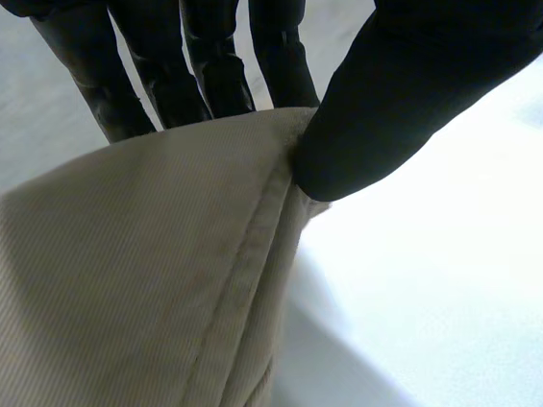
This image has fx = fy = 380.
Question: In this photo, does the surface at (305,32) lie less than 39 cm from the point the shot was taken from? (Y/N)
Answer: N

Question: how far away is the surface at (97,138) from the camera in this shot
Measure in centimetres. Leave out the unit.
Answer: 53.2

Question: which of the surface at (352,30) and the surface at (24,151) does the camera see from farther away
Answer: surface at (352,30)

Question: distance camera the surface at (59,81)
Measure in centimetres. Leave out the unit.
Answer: 49.3

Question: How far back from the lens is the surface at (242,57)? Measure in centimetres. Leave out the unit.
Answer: 61.2

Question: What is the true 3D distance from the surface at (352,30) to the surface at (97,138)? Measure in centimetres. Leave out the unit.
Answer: 49.1

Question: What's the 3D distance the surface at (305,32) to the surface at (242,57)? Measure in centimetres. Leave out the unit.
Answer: 12.9

